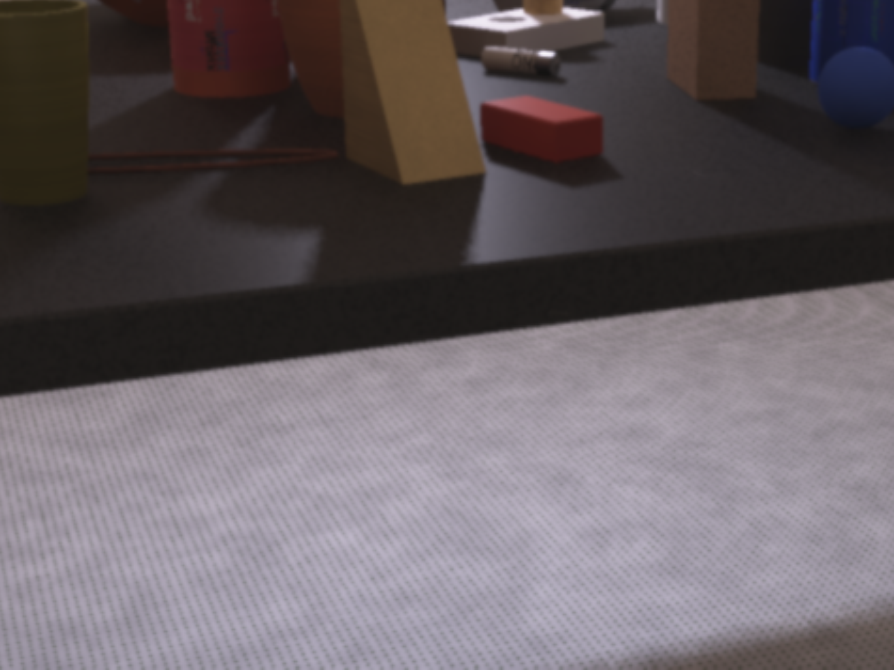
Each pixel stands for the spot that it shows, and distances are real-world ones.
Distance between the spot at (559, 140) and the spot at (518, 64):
234 millimeters
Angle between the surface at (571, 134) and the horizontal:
90°
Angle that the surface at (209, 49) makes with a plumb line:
0°
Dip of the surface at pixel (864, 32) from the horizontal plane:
90°
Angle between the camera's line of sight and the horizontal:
19°
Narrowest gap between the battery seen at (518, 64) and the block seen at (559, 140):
156 millimeters
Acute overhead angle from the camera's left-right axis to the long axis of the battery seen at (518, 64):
34°
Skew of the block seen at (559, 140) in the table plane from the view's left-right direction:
56°
